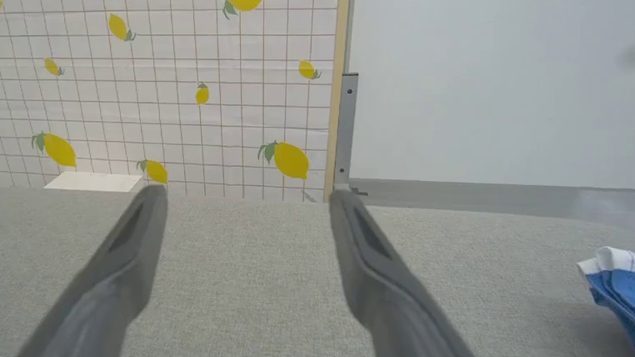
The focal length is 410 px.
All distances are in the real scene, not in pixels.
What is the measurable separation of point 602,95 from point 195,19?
93.6 centimetres

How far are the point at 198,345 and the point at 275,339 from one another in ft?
0.17

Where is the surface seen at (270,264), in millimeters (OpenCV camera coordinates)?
(-39, 72, 346)

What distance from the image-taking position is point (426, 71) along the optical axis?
1.03 meters

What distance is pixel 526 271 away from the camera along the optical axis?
1.244 feet

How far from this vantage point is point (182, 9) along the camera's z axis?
0.81m

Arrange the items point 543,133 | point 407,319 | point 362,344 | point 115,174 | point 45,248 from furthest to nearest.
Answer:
point 543,133 > point 115,174 > point 45,248 > point 362,344 > point 407,319

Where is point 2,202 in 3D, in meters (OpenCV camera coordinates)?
(-0.357, 0.029, 0.411)

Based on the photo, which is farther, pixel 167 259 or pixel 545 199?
pixel 545 199

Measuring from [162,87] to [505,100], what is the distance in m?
0.80

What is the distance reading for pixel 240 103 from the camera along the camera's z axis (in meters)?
0.90

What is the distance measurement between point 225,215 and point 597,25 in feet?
3.19

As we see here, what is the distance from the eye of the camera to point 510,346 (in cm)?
29.6

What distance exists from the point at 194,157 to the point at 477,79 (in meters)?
0.69

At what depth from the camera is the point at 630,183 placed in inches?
45.92

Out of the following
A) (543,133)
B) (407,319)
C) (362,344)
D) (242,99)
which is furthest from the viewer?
(543,133)

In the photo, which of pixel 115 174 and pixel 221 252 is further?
pixel 115 174

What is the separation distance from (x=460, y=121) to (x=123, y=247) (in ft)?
3.56

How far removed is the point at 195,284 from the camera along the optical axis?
314mm

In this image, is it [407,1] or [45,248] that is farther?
[407,1]

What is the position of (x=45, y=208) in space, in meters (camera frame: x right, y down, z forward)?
(-0.295, 0.035, 0.403)

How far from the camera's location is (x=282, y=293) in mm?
315

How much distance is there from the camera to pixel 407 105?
1063 millimetres
